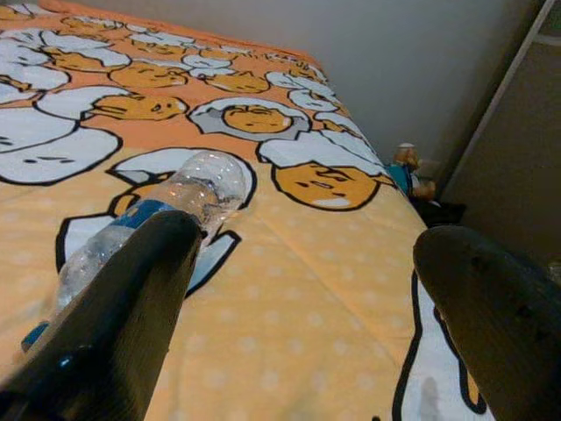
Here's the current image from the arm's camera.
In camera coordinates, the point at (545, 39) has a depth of 100.7 centimeters.
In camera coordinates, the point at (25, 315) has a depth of 21.6 centimeters.
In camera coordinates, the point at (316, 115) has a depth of 64.1 centimeters.
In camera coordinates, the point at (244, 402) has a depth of 19.7 centimeters.
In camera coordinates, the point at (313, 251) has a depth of 31.2 centimeters.
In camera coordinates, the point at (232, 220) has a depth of 32.9 centimeters.
